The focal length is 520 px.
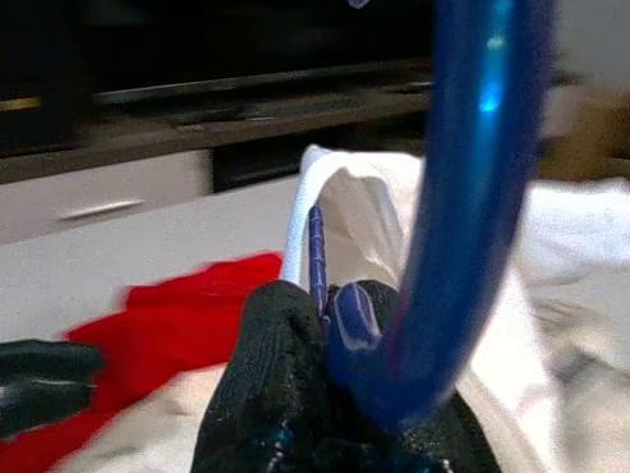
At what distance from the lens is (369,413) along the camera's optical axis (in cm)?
6.1

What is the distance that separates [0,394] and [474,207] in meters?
0.238

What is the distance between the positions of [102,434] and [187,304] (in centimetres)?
15.9

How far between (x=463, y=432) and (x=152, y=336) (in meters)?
0.361

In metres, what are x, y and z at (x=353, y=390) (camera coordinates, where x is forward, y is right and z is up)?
(0.063, 0.005, -0.019)

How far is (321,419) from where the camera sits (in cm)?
6.2

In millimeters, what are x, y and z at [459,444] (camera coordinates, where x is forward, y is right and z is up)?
(61, 17, -25)

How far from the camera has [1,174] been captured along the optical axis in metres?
0.958

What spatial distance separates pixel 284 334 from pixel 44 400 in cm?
21.0

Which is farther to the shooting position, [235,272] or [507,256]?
[235,272]

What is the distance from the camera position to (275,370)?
0.208 feet

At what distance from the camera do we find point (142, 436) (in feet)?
0.906

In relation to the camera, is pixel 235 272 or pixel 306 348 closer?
pixel 306 348

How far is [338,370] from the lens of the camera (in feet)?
0.216

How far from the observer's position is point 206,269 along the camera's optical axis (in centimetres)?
48.4

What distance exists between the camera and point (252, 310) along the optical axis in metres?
0.083

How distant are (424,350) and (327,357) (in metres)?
0.015

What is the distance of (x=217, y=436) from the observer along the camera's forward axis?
59mm

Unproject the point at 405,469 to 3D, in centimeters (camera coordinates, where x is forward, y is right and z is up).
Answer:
(5.8, 1.0, -2.6)

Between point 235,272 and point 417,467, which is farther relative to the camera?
point 235,272

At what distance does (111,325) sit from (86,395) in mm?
164
